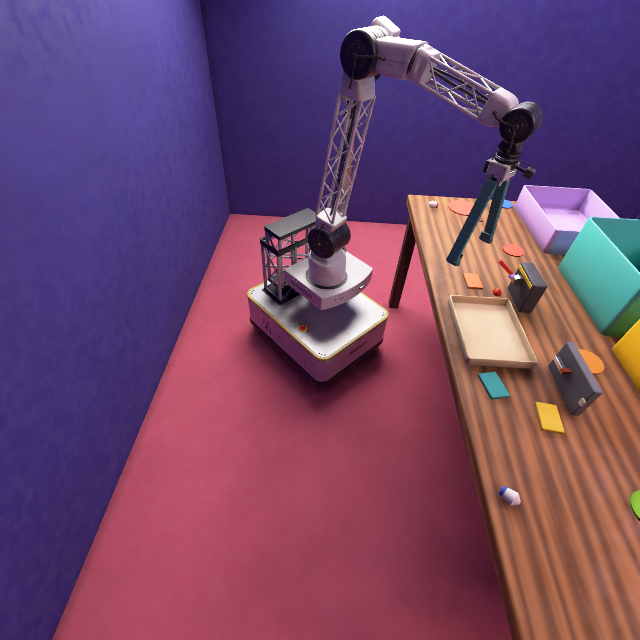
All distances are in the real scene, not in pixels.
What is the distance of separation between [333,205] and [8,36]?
1075 millimetres

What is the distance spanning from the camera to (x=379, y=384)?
2012 mm

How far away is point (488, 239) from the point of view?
133.2cm

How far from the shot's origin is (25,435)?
1.067 m

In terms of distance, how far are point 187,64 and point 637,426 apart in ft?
8.481

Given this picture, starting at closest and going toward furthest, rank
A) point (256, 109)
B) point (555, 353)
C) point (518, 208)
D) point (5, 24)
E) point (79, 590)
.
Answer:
point (5, 24) < point (555, 353) < point (79, 590) < point (518, 208) < point (256, 109)

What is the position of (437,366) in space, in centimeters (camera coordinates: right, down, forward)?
(66.9, 26.5, 211.5)

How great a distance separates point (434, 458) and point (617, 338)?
34.82 inches

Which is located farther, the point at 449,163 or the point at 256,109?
the point at 449,163

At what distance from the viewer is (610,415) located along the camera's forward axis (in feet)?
3.531

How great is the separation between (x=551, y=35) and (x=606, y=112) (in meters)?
0.684

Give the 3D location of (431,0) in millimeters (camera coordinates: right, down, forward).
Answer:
(643, -1842, 2143)

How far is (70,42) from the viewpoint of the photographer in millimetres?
1150

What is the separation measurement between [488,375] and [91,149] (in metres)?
1.518

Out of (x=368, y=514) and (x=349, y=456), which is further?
(x=349, y=456)

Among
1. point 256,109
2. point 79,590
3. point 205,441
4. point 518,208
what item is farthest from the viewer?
point 256,109

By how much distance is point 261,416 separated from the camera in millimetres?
1846

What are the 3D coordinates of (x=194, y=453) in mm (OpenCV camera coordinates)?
(-574, 611, 1700)

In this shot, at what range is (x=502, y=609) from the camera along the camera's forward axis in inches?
52.99

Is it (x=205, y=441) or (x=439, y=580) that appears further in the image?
(x=205, y=441)

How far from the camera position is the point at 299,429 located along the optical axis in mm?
1806

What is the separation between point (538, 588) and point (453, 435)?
1063mm

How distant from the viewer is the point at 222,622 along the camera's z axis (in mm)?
1286
